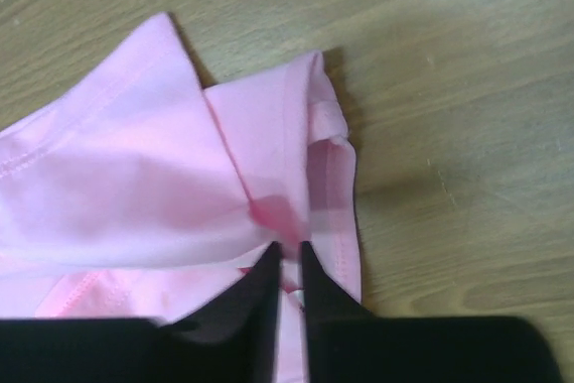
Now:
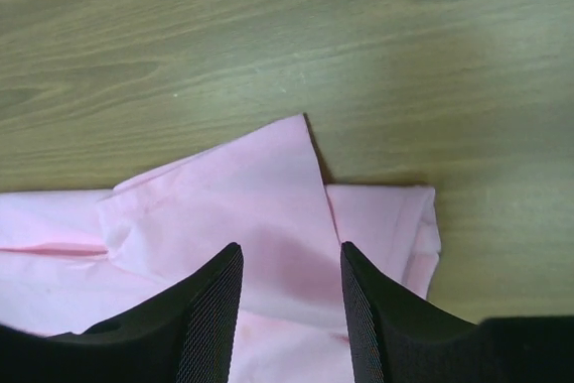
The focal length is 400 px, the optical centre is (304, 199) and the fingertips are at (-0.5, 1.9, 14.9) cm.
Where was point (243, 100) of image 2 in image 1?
[91, 6]
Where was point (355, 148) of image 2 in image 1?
[230, 34]
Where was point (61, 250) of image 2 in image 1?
out of view
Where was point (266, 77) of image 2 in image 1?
out of view
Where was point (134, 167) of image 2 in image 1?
out of view
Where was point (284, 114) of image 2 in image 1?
[143, 14]
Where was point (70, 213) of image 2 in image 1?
out of view
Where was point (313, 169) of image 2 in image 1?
[188, 75]
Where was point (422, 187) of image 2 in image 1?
[306, 53]
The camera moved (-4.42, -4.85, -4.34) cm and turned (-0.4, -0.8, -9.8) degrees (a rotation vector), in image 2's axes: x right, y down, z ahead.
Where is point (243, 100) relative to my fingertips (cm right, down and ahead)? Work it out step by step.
Match in image 1: (91, 6)
Lens distortion: small
Without the rotation = (91, 6) rotated by (0.4, 0.8, 9.8) degrees = (133, -29)
Parallax in y = -29 - 100 = -129 px
Pixels from centre = -29 - 199 = -228 px
Depth = (focal length · move down - pixels from centre · move ahead) / parallax = (400 · (-4.85) - (-228) · (-4.34)) / (-129) = (-1940 - 989.52) / (-129) = -2929.52 / (-129) = 22.7 cm
Right of the camera = (x - centre x) · depth / focal length = (243 - 304) · 22.7 / 400 = -3.5 cm
Down from the camera = (y - centre y) · depth / focal length = (100 - 199) · 22.7 / 400 = -5.6 cm
From the fingertips = (right, down, depth) - fingertips = (-3.5, -5.6, 22.7) - (-0.5, 1.9, 14.9) = (-3.0, -7.5, 7.8) cm
Is that point where the fingertips would close? no
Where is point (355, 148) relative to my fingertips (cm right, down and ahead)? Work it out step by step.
Match in image 1: (230, 34)
Lens distortion: small
Without the rotation = (230, 34) rotated by (0.4, 0.8, 9.8) degrees = (265, 21)
Parallax in y = 21 - 148 = -127 px
Pixels from centre = 21 - 199 = -178 px
Depth = (focal length · move down - pixels from centre · move ahead) / parallax = (400 · (-4.85) - (-178) · (-4.34)) / (-127) = (-1940 - 772.52) / (-127) = -2712.52 / (-127) = 21.4 cm
Right of the camera = (x - centre x) · depth / focal length = (355 - 304) · 21.4 / 400 = 2.7 cm
Down from the camera = (y - centre y) · depth / focal length = (148 - 199) · 21.4 / 400 = -2.7 cm
From the fingertips = (right, down, depth) - fingertips = (2.7, -2.7, 21.4) - (-0.5, 1.9, 14.9) = (3.2, -4.6, 6.5) cm
Is that point where the fingertips would close? no
